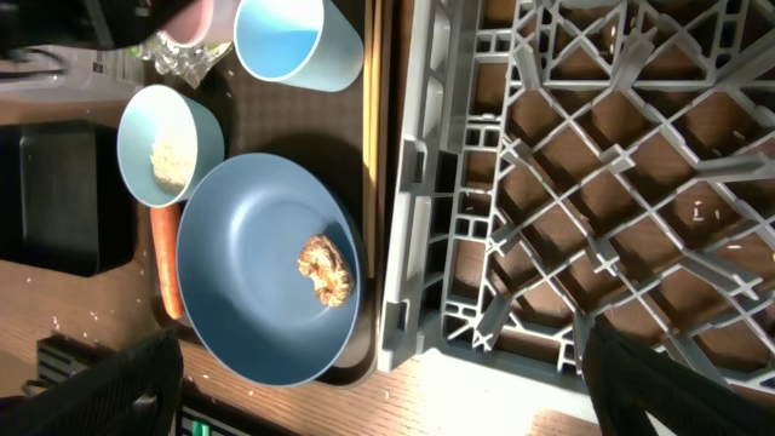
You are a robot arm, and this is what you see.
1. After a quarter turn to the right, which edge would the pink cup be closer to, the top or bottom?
top
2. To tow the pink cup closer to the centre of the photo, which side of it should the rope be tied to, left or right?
right
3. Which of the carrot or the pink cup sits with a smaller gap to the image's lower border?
the carrot
